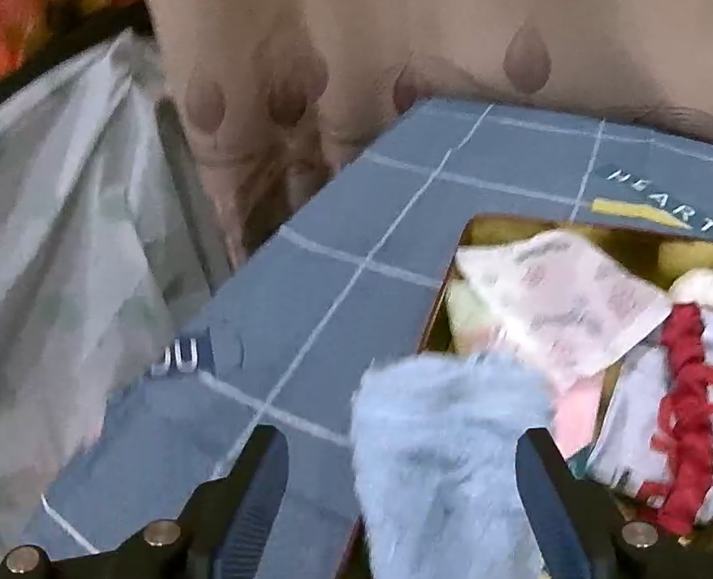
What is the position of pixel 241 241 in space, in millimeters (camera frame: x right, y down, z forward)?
(-166, -70, 707)

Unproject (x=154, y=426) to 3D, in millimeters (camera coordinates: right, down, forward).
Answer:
(-119, 79, 267)

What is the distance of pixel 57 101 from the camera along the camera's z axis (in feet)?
1.784

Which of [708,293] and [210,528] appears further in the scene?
[708,293]

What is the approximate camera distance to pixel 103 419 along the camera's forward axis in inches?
10.78

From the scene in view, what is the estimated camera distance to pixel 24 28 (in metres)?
0.490

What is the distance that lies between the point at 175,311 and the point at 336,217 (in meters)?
0.452

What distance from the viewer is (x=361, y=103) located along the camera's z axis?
57.1cm

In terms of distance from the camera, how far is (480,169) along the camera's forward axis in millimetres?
416

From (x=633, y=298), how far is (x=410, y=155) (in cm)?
28.0

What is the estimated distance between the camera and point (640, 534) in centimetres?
6.8

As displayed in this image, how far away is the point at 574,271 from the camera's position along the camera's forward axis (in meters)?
0.238

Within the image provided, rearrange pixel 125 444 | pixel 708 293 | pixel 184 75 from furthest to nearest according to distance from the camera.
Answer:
pixel 184 75 > pixel 125 444 > pixel 708 293

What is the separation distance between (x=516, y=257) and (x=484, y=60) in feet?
1.098

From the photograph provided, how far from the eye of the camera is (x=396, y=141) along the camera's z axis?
1.532 ft

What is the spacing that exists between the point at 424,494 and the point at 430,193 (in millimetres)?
285

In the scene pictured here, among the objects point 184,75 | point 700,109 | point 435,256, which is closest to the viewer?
point 435,256

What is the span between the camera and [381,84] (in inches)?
22.38

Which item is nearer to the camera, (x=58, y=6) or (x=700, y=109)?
(x=700, y=109)

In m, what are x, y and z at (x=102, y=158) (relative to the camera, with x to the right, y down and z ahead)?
(-0.348, -0.177, 0.602)

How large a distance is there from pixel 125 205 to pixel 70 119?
147 mm

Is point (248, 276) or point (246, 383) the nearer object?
point (246, 383)

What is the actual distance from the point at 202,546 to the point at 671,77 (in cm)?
51.9
